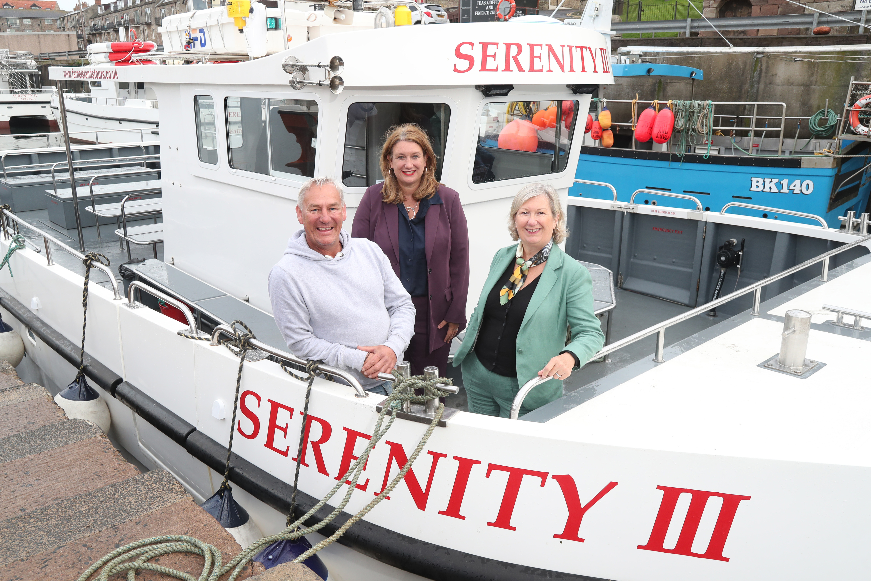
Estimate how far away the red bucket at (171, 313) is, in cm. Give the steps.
Opposite edges: (158, 299), (188, 324)
Real size ≈ 29.2 cm
Apparent size = √((188 - 158)² + (324 - 299)²) = 39 px
Focal length ≈ 640 px
Distance from the camera = focal length × real size / apparent size = 640 × 29.2 / 39 = 479.2 cm
